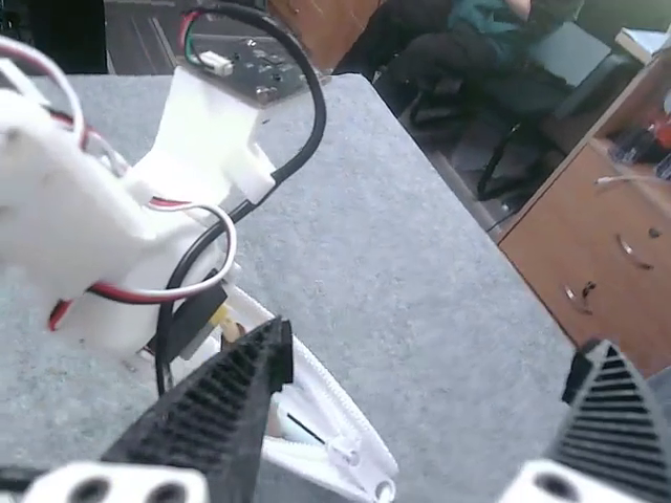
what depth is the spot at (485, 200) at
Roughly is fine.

~59 inches.

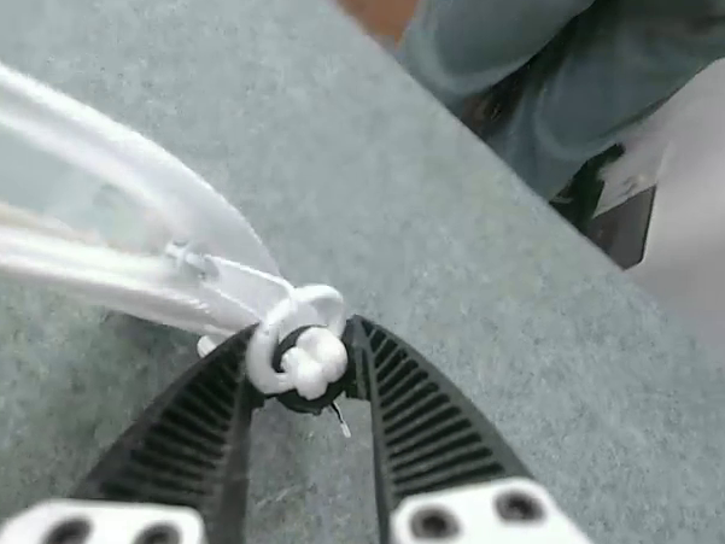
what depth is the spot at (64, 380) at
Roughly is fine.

~11 inches.

